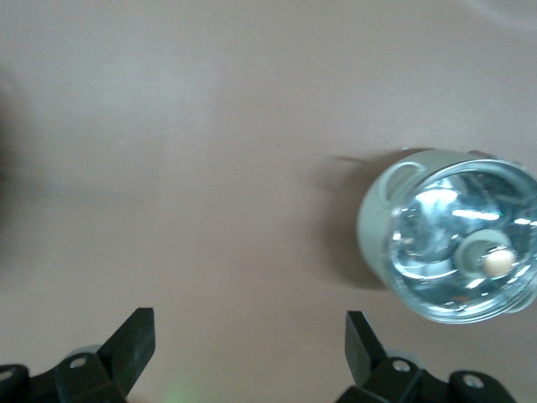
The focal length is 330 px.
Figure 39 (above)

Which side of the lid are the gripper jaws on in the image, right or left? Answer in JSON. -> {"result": "left"}
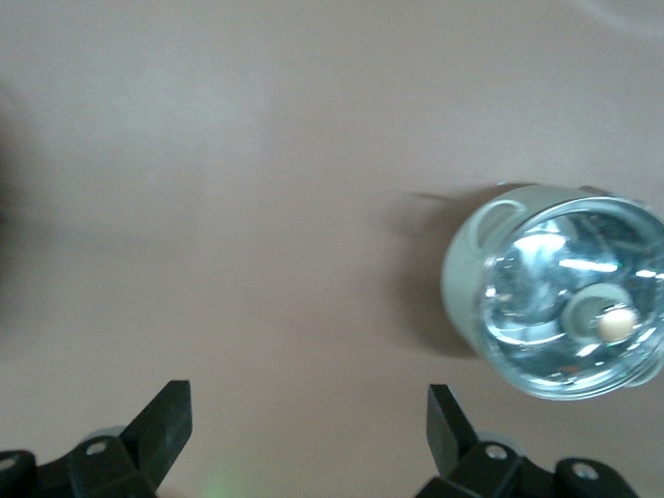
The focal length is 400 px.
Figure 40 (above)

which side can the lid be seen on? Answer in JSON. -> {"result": "right"}
